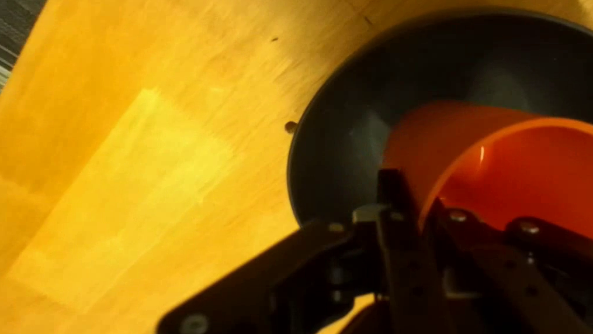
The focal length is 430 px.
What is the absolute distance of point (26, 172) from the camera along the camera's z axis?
33.5 cm

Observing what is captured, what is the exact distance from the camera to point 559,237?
0.365 ft

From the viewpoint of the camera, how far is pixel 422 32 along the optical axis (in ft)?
0.56

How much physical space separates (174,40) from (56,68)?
82 millimetres

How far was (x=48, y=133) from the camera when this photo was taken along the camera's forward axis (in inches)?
12.21

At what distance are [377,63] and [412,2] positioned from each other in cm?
5.6

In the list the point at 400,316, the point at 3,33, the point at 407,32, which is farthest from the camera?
the point at 3,33

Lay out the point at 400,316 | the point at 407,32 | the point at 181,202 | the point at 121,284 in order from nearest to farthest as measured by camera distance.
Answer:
1. the point at 400,316
2. the point at 407,32
3. the point at 181,202
4. the point at 121,284

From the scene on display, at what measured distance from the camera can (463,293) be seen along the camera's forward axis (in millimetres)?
99

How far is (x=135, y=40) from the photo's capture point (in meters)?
0.26

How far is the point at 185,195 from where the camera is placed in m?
0.33

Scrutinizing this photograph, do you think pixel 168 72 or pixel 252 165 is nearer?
pixel 168 72

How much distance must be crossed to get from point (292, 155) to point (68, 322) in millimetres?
374

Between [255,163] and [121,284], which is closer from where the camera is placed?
[255,163]

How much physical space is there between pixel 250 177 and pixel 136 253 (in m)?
0.14

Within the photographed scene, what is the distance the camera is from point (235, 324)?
8.8cm

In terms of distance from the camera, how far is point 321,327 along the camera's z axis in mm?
118

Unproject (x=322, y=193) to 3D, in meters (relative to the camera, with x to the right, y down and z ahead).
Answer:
(0.015, 0.015, 0.237)

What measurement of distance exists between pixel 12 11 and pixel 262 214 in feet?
4.26

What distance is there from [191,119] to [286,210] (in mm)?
95

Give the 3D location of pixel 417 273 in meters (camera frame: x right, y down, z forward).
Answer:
(0.026, 0.023, 0.093)

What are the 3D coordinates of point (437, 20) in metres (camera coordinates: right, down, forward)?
(0.055, -0.057, 0.162)
